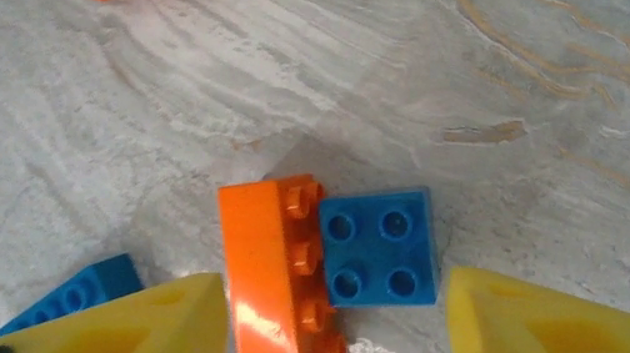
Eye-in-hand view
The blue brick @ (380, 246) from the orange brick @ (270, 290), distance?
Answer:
It comes to 3.3 cm.
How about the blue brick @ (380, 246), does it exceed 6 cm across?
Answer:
No
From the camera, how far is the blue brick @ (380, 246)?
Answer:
The depth is 13.8 cm.
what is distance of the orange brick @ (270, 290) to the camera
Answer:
13.6 cm, roughly.
